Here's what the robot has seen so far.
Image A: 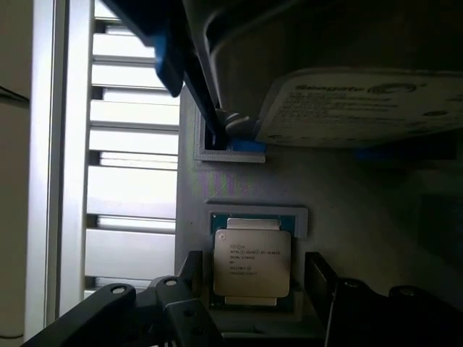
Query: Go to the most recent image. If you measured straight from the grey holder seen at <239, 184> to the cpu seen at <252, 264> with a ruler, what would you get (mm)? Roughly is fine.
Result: 45 millimeters
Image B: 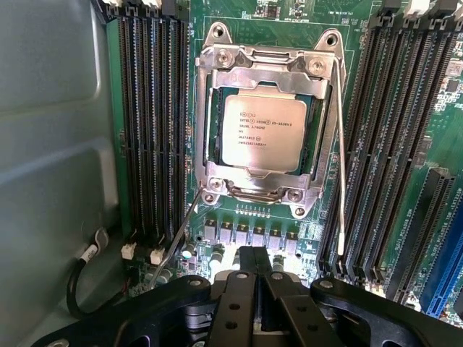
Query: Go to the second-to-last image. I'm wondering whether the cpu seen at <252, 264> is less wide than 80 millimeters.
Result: yes
